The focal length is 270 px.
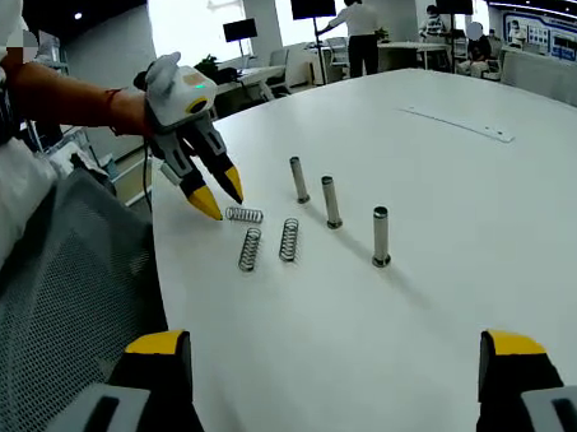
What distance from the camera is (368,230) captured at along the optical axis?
10.73 inches

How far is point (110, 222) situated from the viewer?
0.32m

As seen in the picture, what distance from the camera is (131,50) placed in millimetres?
3223

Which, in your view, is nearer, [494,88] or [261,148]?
[261,148]

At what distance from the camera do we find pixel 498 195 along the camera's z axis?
0.840ft

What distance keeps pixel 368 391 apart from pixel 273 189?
0.29m

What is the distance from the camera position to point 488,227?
22.4 centimetres

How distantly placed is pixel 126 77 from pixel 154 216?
4.49 metres

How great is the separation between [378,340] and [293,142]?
1.386 ft

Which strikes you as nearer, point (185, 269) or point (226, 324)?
point (226, 324)

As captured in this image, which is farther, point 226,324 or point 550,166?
point 550,166

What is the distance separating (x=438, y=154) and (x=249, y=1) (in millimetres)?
5002

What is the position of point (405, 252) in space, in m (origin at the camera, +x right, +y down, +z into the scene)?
(0.109, 0.036, 0.234)

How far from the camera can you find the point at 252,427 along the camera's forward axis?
143 millimetres

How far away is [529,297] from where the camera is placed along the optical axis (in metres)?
0.15

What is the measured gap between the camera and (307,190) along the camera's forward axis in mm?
360

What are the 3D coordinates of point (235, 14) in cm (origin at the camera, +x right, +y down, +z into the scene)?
(-110.8, -342.9, 364.6)

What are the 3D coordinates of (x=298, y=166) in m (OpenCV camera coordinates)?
(0.011, -0.058, 0.311)

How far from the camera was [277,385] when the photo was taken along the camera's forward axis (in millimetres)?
167

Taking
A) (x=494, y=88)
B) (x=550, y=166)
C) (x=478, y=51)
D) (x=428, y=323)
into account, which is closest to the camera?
(x=428, y=323)

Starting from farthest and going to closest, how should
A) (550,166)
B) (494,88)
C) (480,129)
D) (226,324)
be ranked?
1. (494,88)
2. (480,129)
3. (550,166)
4. (226,324)

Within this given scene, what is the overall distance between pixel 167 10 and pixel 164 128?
15.583ft

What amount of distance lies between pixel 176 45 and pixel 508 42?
7602mm
